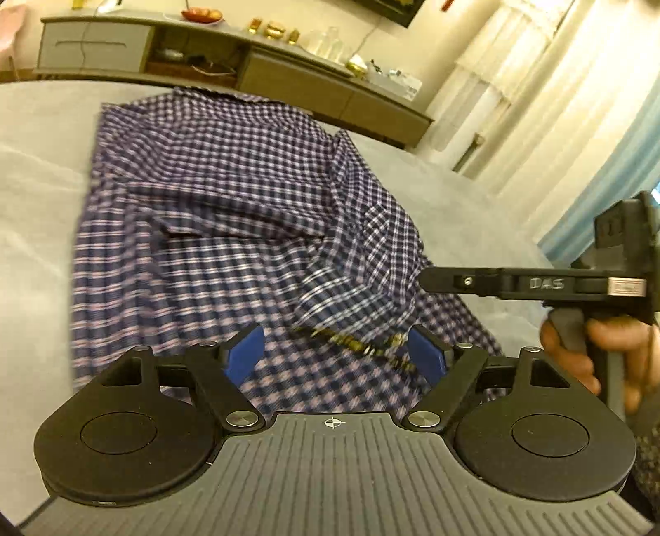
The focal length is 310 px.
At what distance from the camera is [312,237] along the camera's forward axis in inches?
10.18

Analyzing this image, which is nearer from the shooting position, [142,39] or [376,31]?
[142,39]

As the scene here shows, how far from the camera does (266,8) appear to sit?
47.75 inches

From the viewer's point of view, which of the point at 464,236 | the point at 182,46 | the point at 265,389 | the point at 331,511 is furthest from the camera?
the point at 182,46

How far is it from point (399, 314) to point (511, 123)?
2.007 metres

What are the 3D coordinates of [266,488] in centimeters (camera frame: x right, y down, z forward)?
(-1.3, 4.2, 4.4)

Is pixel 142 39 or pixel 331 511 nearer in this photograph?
pixel 331 511

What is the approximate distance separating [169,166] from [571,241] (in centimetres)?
191.2

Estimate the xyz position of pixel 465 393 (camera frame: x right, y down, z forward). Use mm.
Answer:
(33, 34, 67)

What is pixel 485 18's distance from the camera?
4.849 feet

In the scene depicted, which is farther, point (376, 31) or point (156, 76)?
point (376, 31)

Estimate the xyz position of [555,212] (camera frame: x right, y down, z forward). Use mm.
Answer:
(1278, -279, 1457)

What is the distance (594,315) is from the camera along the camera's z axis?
16.0cm

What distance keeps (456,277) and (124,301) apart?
8.30 inches

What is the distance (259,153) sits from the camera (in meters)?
0.316

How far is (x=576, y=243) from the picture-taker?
1.382 m

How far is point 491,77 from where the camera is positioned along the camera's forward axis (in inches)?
57.36

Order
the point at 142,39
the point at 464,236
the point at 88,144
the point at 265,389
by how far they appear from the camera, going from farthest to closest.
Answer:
the point at 142,39 > the point at 464,236 > the point at 88,144 > the point at 265,389

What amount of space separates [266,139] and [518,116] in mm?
1965

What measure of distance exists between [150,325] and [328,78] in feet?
5.047

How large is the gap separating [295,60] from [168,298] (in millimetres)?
1442

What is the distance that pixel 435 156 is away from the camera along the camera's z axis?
73.29 inches

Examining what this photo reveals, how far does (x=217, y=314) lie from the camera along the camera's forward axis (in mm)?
179
